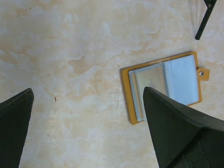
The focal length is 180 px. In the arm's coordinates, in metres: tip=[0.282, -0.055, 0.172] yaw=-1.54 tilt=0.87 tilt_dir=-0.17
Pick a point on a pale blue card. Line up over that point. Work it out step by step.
Pale blue card: pixel (181, 78)
Where the gripper would land: (67, 77)
Gap right in the picture ~ 0.213 m
Gap up in the picture ~ -0.004 m
Picture right, in the arm's axes = (cos(yaw), sin(yaw)) = (cos(-1.54), sin(-1.54)) = (0.031, -1.000)
Picture up, in the arm's axes = (-sin(yaw), cos(yaw)) = (1.000, 0.031)
Move = gap right * picture right + gap up * picture up = 0.213 * (0.031, -1.000) + (-0.004) * (1.000, 0.031) = (0.003, -0.213) m
Goal = tip + move = (0.282, -0.055) + (0.003, -0.213) = (0.285, -0.268) m
Distance to move = sqrt(0.003**2 + (-0.213)**2) = 0.213 m
Already lined up (within 0.02 m)? 0.213 >= 0.02, so no
